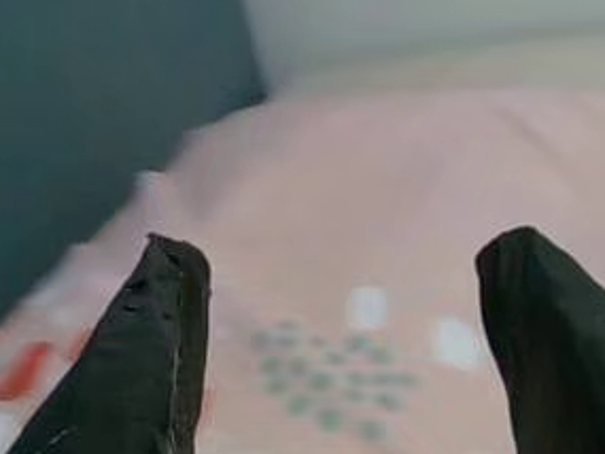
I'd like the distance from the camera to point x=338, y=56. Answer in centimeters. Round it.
Close to 96 centimeters.

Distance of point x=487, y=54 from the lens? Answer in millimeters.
883 millimeters.

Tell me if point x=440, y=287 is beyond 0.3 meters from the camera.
Yes.

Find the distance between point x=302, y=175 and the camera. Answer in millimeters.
Approximately 458 millimeters.

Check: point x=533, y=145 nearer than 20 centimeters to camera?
No.

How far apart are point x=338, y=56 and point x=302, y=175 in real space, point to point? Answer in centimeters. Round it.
53 centimeters

